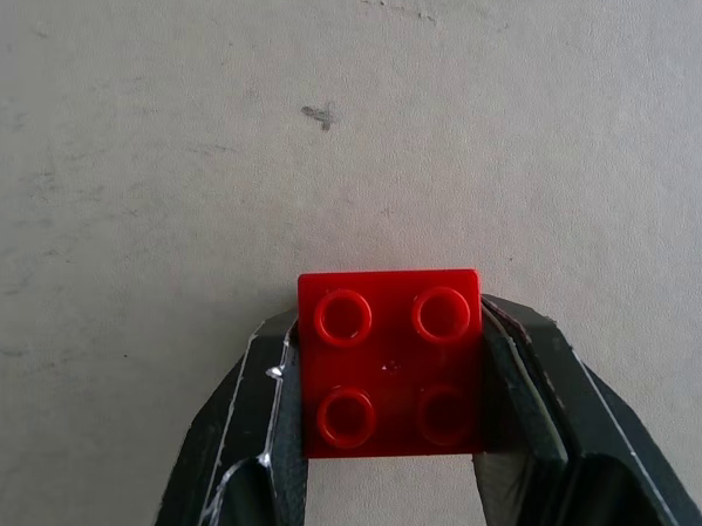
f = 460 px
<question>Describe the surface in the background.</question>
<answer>A plain light grey surface with dark scuff marks</answer>
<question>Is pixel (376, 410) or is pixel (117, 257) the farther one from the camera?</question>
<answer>Pixel (117, 257)</answer>
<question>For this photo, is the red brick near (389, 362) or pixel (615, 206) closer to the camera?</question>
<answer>The red brick near (389, 362)</answer>
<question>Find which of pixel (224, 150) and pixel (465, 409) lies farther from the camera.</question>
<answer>Pixel (224, 150)</answer>
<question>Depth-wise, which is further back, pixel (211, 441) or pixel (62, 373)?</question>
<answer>Pixel (62, 373)</answer>
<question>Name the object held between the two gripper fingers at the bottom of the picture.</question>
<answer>A red toy building brick</answer>
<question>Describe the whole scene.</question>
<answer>A black two-fingered gripper holds a red toy brick with four round hollow studs facing the camera. Behind it is a plain, light grey surface with some dark scuffs and smudges. Nothing else is on the surface.</answer>
